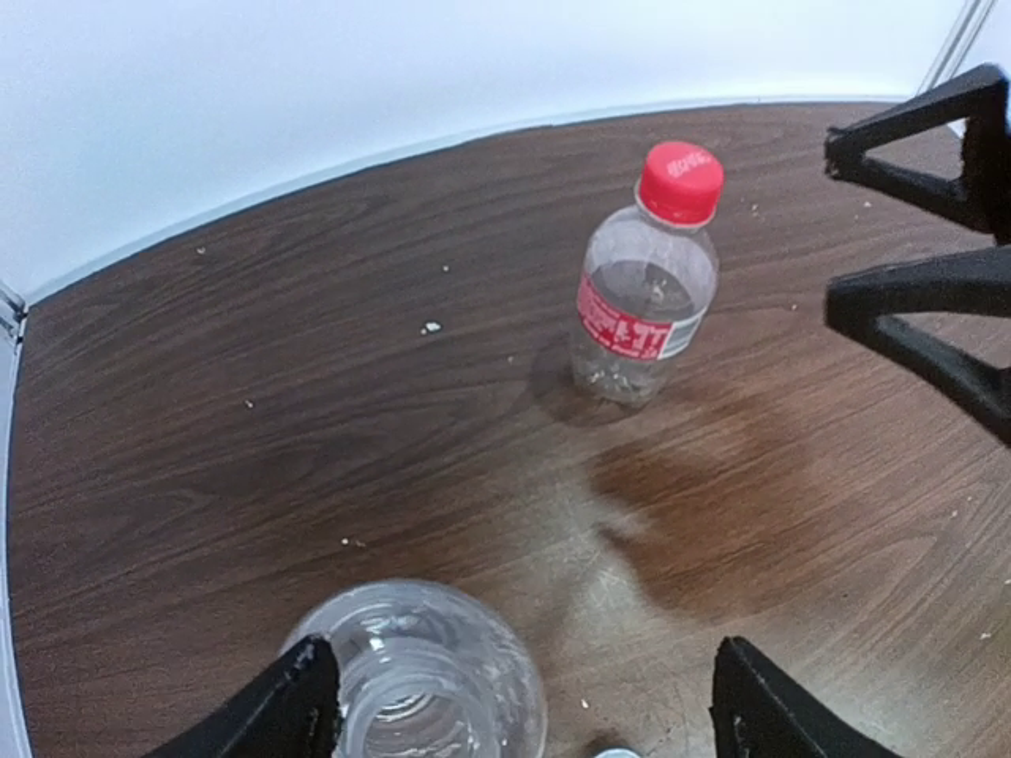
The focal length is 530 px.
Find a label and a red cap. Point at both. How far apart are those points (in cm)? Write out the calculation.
Label: at (626, 335), depth: about 23.4 cm
Red cap: at (683, 174), depth: about 17.3 cm
Difference in the image plane: about 5.3 cm
Depth difference = 23.4 - 17.3 = 6.1 cm
Total distance = sqrt(difference in the image plane^2 + depth difference^2) = sqrt(5.3^2 + 6.1^2) = 8.1 cm
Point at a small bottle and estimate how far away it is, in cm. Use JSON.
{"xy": [651, 267], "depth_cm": 20.6}
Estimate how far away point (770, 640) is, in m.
0.25
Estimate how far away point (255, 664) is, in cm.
23.8
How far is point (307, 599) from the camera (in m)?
0.26
